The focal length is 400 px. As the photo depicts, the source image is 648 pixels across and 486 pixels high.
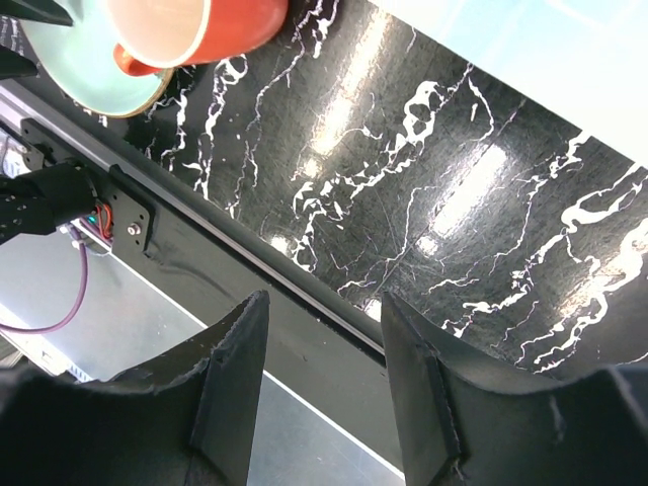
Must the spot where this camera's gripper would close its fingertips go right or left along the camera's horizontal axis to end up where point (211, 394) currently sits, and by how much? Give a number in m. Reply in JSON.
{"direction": "left", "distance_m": 0.021}

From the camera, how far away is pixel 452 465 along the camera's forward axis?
0.07 m

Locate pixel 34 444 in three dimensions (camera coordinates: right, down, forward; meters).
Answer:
(-0.028, 0.019, 0.037)

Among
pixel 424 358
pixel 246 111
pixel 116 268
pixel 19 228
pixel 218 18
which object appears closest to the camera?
pixel 424 358

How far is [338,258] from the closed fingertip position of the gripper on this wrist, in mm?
216

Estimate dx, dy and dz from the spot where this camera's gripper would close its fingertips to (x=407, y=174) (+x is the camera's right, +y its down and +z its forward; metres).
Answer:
(0.062, -0.075, 0.153)

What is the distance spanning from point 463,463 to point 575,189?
248 mm

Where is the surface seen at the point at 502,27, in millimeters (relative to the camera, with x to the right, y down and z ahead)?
(105, -131, 235)

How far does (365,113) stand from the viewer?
11.64 inches

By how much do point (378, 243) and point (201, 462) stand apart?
0.28 metres

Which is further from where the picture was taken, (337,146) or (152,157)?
(152,157)

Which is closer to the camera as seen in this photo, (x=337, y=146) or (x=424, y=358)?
(x=424, y=358)

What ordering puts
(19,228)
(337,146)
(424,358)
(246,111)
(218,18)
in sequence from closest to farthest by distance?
(424,358), (218,18), (337,146), (246,111), (19,228)

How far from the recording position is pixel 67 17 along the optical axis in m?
0.34

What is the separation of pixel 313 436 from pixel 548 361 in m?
0.30

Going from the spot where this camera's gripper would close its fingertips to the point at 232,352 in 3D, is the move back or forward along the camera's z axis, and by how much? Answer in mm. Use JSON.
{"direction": "back", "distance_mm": 55}

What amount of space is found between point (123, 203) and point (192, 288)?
124mm

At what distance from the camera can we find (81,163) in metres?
0.45

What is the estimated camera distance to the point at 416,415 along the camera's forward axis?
9.3 centimetres

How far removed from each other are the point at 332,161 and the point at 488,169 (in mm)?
120

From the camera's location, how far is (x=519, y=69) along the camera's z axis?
9.48 inches

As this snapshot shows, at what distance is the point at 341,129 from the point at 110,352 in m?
0.55

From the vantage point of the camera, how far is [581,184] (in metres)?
0.26

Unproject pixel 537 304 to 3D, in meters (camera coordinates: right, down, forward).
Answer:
(0.161, 0.044, 0.303)

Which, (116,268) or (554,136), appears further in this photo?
(116,268)

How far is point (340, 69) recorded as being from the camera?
289 mm

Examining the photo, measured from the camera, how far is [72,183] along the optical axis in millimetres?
425
